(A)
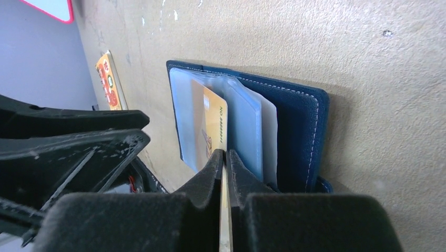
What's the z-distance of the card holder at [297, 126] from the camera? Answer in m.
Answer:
0.111 meters
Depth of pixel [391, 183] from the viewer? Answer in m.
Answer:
0.091 meters
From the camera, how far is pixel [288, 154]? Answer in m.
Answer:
0.121 meters
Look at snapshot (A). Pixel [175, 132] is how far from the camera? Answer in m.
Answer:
0.249 meters
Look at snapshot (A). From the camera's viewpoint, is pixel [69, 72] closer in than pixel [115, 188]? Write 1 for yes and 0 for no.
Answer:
0
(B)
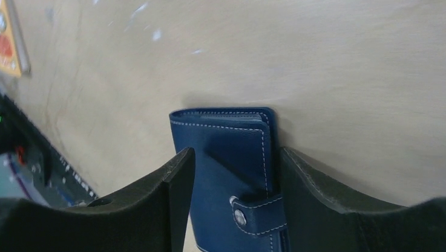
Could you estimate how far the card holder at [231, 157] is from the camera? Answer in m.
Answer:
0.157 meters
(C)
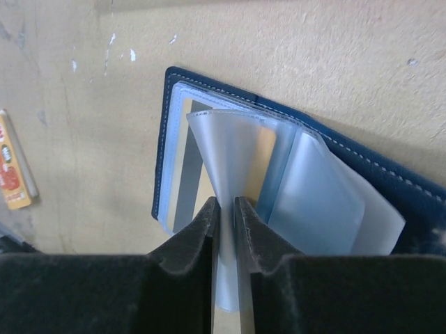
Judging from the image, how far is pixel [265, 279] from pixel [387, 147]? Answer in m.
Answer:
0.095 meters
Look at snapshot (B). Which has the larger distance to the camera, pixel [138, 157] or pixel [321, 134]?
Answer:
Pixel [138, 157]
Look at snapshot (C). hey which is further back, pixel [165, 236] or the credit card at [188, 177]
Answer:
Pixel [165, 236]
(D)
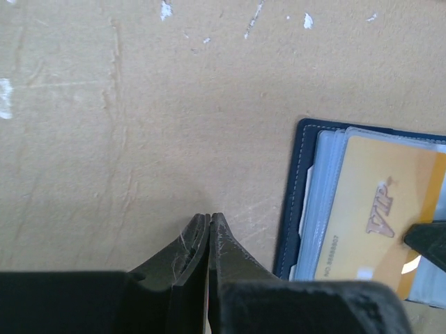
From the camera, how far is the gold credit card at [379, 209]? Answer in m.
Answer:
0.160 meters
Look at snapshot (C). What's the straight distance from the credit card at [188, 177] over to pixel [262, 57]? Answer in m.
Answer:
0.074 meters
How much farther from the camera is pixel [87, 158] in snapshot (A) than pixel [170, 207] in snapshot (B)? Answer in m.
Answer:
0.057 meters
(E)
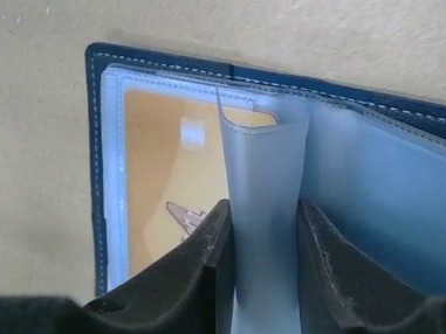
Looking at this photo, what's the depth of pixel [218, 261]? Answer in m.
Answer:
0.103 meters
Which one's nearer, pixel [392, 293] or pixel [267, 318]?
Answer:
Pixel [392, 293]
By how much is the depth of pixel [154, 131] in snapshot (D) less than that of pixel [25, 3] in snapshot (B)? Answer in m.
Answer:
0.137 meters
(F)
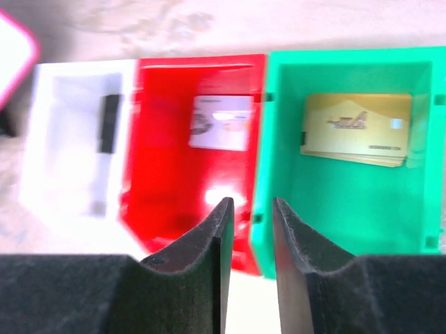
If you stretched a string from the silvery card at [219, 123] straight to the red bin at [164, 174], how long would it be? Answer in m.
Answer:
0.078 meters
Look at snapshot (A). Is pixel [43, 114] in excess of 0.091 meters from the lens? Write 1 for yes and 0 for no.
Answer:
1
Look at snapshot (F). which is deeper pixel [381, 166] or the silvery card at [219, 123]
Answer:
The silvery card at [219, 123]
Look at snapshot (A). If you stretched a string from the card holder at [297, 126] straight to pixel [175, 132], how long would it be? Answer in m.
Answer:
0.164 meters
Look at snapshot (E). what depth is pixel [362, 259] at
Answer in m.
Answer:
0.095 meters
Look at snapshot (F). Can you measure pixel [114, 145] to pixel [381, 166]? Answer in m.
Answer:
0.296 meters
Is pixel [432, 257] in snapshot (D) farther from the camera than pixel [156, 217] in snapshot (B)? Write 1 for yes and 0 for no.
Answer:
1
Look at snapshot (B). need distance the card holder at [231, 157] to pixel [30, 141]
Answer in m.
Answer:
0.352 meters
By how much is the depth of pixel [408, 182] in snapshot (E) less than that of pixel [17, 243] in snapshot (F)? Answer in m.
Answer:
0.329 meters
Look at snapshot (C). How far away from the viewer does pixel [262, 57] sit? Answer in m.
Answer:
0.138 meters
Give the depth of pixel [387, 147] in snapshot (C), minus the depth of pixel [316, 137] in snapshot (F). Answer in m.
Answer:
-0.155 meters
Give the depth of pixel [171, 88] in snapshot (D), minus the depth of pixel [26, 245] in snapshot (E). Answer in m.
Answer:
-0.108 meters
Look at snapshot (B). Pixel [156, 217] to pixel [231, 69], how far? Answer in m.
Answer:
0.100 meters
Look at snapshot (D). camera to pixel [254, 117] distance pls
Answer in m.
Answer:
0.155 meters
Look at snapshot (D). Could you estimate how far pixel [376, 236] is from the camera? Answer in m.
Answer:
0.162 meters
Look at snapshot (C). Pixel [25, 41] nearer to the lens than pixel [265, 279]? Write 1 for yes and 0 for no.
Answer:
0
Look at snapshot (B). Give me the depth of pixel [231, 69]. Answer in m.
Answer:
0.155 meters
